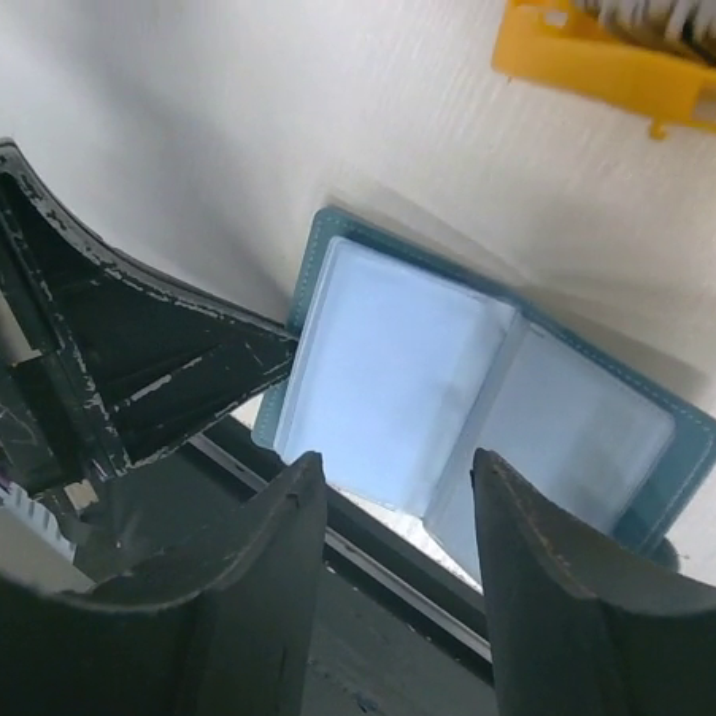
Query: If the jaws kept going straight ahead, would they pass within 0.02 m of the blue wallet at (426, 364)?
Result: Nope.
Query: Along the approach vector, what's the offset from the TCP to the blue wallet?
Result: Counting only the direction the gripper points, the blue wallet is ahead of the jaw tips by 0.064 m.
